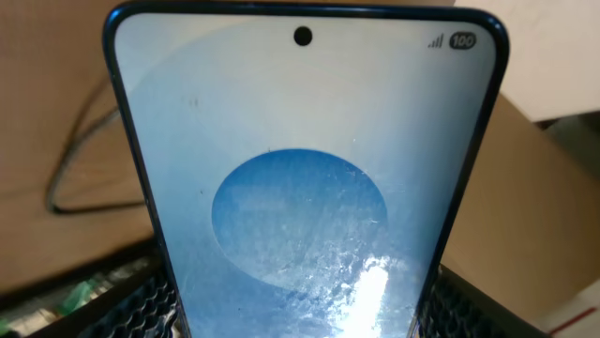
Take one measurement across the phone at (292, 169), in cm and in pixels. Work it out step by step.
Real span: about 7.8 cm
Endpoints: (138, 169), (470, 169)
Apparent span = 470 - 138 = 332 px
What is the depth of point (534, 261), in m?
0.819
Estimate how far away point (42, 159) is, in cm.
21.3
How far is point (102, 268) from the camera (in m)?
0.474
